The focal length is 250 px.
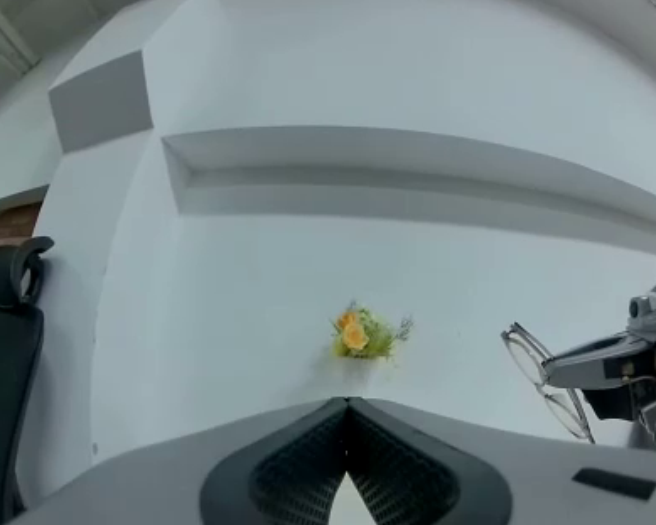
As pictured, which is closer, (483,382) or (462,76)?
(483,382)

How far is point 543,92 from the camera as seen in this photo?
575 mm

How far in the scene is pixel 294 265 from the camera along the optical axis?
627 millimetres

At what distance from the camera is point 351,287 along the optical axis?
0.60 m

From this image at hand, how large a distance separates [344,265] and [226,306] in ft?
1.02

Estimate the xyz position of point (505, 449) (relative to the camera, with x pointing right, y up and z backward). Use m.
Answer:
(0.051, -0.055, -0.054)

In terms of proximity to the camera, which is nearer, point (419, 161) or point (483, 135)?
point (483, 135)

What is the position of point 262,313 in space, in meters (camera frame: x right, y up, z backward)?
(-0.159, -0.122, -0.599)

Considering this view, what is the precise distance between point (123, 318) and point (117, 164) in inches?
14.96

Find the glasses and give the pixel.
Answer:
(528, 358)

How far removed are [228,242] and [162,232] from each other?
0.18 metres

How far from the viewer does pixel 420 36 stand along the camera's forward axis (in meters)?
0.65

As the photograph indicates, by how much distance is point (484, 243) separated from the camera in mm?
618

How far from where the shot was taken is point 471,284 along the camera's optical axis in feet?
1.94

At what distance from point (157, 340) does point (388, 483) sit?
2.322 feet

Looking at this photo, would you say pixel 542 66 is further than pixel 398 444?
Yes

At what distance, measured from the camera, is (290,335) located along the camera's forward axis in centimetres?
58.2

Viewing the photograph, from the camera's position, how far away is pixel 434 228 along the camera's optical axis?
63.6cm
